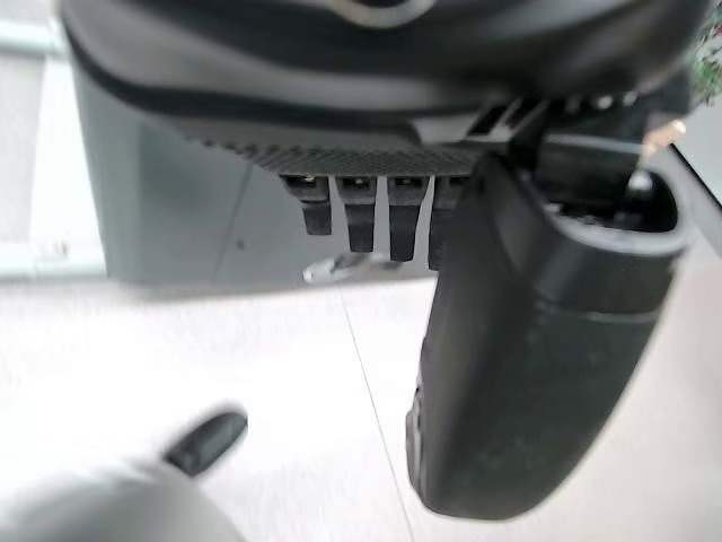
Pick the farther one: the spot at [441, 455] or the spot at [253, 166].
The spot at [253, 166] is the farther one.
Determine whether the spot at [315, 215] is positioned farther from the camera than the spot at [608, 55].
Yes
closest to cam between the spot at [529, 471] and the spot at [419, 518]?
The spot at [529, 471] is nearer the lens.
